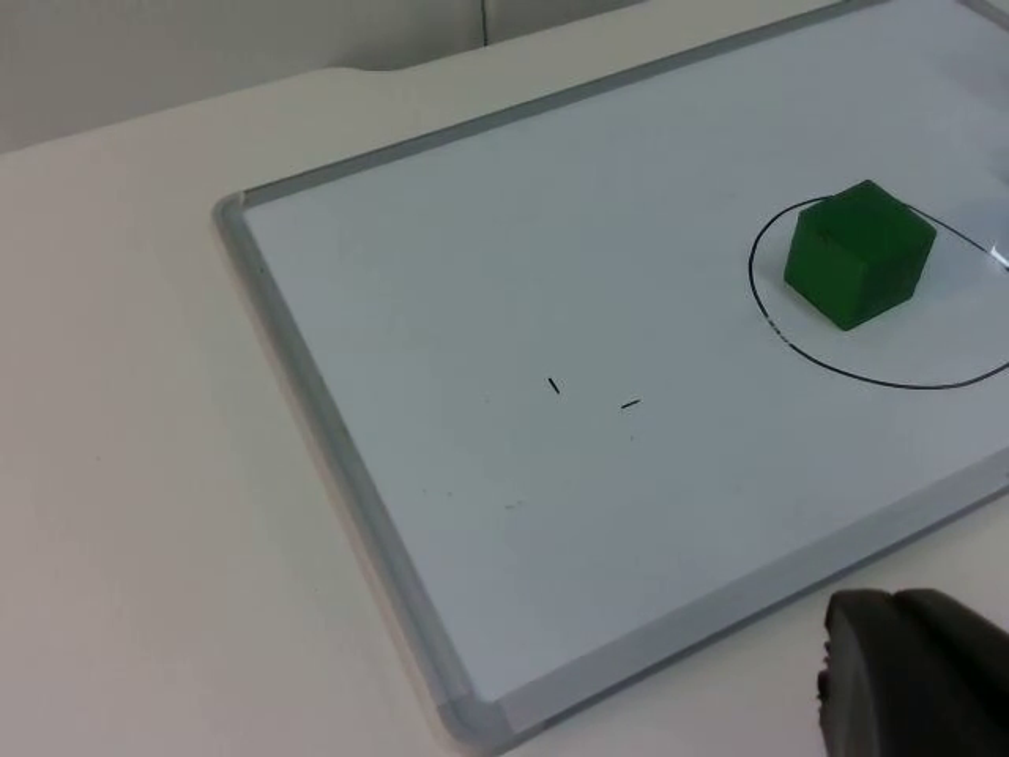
Teleop here, how wide is the green cube at (856, 251) so I can set the jaws?
1) 7.5 centimetres 2) 3.6 centimetres 3) 15.5 centimetres
Answer:
1)
What's the distance from my viewpoint to the green cube at (856, 251)?
1) 22.2 centimetres 2) 10.1 centimetres 3) 48.6 centimetres 4) 4.6 centimetres
Answer:
3)
